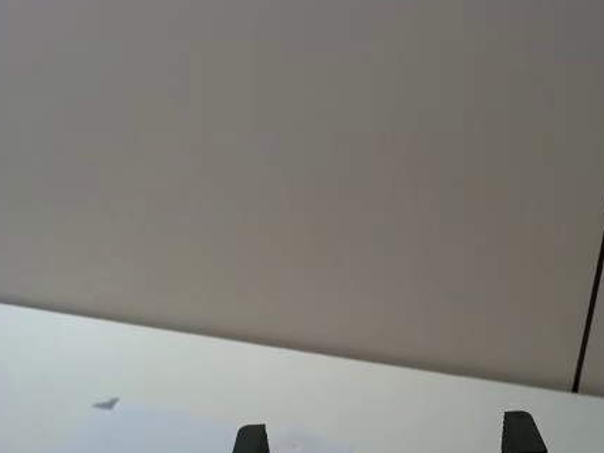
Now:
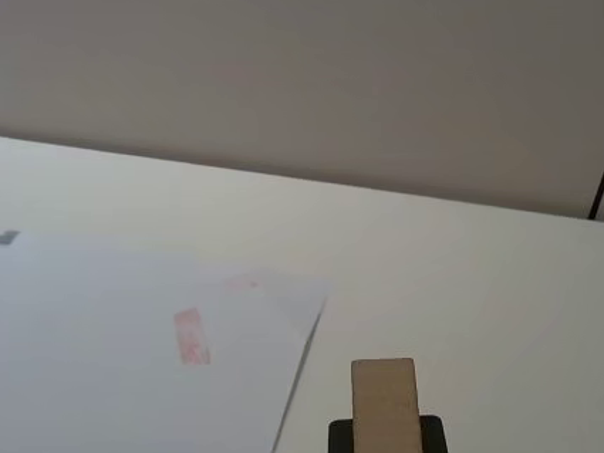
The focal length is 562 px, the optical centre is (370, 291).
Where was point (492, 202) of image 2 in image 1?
[490, 377]
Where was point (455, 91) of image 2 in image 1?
[454, 294]
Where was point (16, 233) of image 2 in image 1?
[116, 400]
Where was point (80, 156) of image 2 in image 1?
[167, 336]
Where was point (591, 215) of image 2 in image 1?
[574, 388]
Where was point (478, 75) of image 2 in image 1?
[470, 283]
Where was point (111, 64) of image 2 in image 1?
[198, 271]
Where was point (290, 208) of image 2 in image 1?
[326, 381]
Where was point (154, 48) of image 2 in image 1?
[230, 261]
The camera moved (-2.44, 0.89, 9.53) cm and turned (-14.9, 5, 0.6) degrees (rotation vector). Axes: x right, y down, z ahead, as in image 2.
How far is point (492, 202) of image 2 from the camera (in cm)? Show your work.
In image 1: (490, 377)
Lens distortion: small
Without the rotation = (490, 377) rotated by (14.9, -5, -0.6) degrees = (439, 229)
Shift in x = 439 − 492 = -53 px
Pixels from centre = 439 − 370 = 69 px
Depth = (focal length × move right − pixels from centre × move ahead) / shift = (562 × (-2.44) − 69 × 9.53) / (-53) = (-1371.28 − 657.57) / (-53) = -2028.85 / (-53) = 38.3 cm
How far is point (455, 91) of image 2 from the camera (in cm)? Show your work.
In image 1: (454, 294)
Lens distortion: small
Without the rotation = (454, 294) rotated by (14.9, -5, -0.6) degrees = (405, 145)
Shift in y = 145 − 91 = 54 px
Pixels from centre = 145 − 291 = -146 px
Depth = (focal length × move down − pixels from centre × move ahead) / shift = (562 × 0.89 − (-146) × 9.53) / 54 = (500.18 − (-1391.38)) / 54 = 1891.56 / 54 = 35.0 cm
